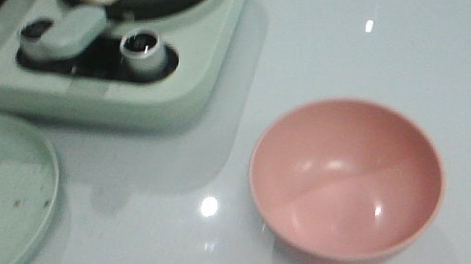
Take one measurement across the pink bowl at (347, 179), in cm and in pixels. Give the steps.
Actual size ≈ 13.3 cm
Edge pixels: (250, 180), (443, 180)
Size in pixels = 443 - 250 = 193 px
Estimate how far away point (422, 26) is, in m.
0.51
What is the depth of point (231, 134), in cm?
42.5
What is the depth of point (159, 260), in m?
0.35
